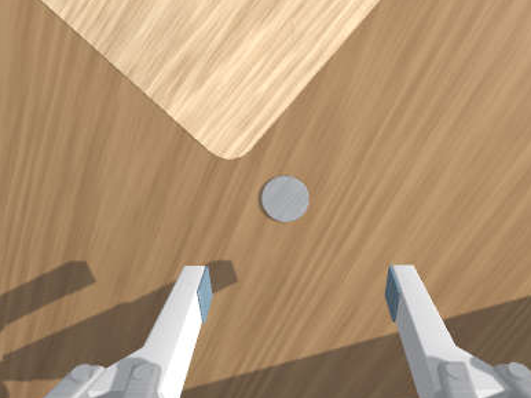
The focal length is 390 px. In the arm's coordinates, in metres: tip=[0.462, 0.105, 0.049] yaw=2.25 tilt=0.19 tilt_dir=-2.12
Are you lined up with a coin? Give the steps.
Coin: at (285, 199)
Spot straight below the gripper: (306, 222)
Error right in the picture ≈ -0.010 m
Error up in the picture ≈ 0.013 m
Picture right, in the arm's axes = (cos(yaw), sin(yaw)) = (cos(2.25), sin(2.25)) = (-0.628, 0.778)
Picture up, in the arm's axes = (-sin(yaw), cos(yaw)) = (-0.778, -0.628)
Move = error right × picture right + error up × picture up = -0.010 × (-0.628, 0.778) + 0.013 × (-0.778, -0.628) = (-0.004, -0.016) m
Target = tip + move = (0.462, 0.105) + (-0.004, -0.016) = (0.458, 0.089) m
Length of the move = √((-0.004)² + (-0.016)²) = 0.016 m
Lined up (within 0.02 m)? 0.016 < 0.02, so yes
